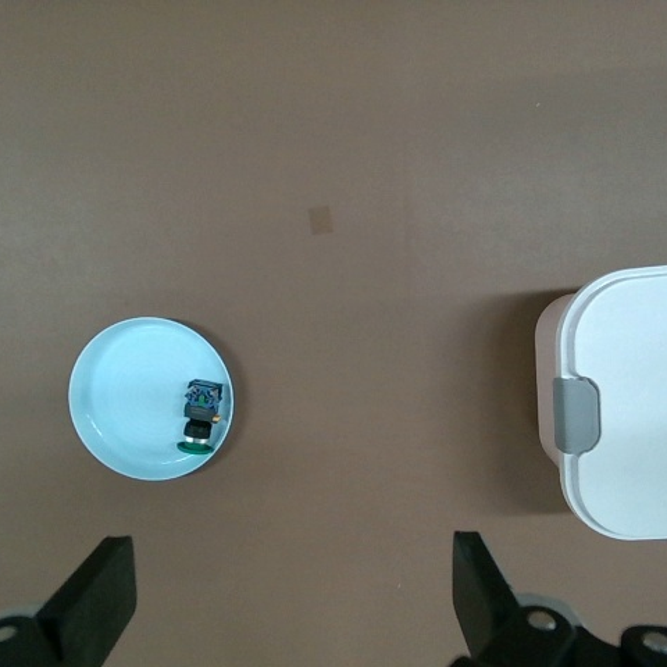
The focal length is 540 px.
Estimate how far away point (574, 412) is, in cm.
45.5
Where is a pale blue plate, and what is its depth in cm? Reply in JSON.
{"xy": [125, 403], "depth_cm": 61.3}
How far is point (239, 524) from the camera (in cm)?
62.7
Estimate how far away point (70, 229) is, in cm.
59.9
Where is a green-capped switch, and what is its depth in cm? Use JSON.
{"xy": [203, 409], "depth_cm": 58.5}
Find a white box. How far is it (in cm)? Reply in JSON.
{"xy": [660, 417], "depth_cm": 45.4}
